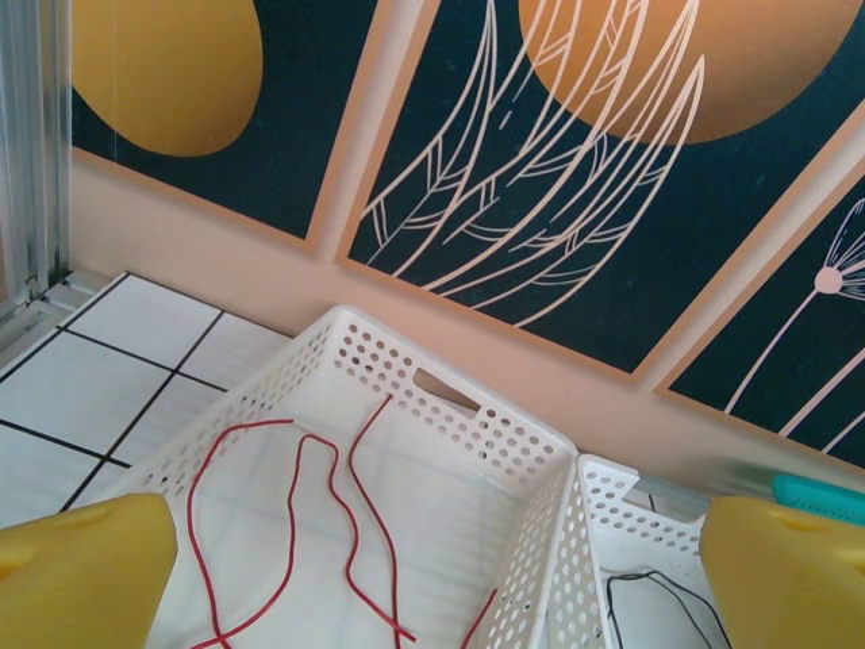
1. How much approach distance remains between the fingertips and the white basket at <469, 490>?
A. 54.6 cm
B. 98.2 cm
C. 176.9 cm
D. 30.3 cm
D.
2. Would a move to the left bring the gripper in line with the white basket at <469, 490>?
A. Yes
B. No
B.
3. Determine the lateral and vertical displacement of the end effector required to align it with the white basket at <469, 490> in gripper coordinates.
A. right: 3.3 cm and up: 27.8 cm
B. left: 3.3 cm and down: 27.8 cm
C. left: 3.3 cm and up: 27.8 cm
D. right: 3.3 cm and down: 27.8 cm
D.
